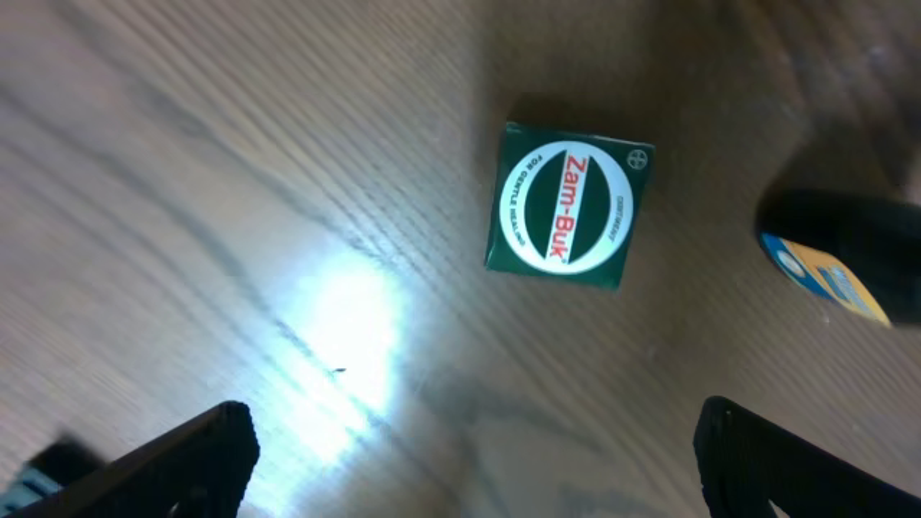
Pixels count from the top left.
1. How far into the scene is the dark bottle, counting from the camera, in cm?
17.1 centimetres
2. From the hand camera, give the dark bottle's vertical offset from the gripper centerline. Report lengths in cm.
0.4 centimetres up
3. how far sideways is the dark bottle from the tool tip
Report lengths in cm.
14.0 centimetres right
